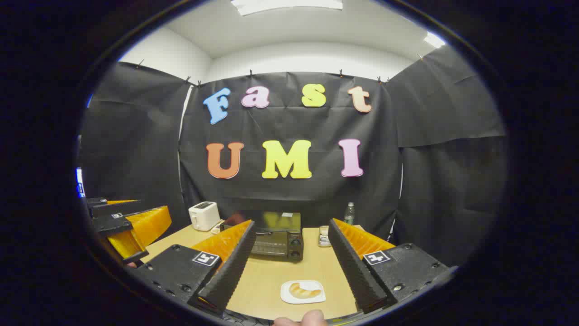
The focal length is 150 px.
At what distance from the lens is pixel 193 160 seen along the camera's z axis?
946mm

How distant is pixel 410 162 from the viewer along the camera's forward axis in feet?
2.782

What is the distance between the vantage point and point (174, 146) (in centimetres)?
81.4

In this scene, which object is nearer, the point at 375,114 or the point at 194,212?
the point at 194,212

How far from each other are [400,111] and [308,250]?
1.376 metres

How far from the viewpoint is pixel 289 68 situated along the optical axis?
3.626ft

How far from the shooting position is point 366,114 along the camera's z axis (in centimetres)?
104.0

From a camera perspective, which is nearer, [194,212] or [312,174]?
[194,212]

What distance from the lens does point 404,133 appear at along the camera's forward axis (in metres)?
0.901

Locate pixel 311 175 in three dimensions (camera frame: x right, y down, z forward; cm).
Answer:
(14.7, 7.6, 102.7)

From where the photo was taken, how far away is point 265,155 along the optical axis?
41.66 inches

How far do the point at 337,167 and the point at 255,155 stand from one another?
1.990ft

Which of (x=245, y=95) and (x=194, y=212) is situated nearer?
(x=194, y=212)

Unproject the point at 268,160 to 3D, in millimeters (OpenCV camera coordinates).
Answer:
(-162, -47, 1060)

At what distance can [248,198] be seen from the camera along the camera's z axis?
3.306 feet

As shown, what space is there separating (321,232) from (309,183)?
0.419m

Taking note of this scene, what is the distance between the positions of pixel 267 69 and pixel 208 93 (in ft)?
2.006

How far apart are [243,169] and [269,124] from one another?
434 mm

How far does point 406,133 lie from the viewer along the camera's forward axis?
0.865 m

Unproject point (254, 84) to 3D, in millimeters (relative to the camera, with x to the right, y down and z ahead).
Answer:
(-325, -825, 1071)

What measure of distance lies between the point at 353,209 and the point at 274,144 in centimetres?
74.3
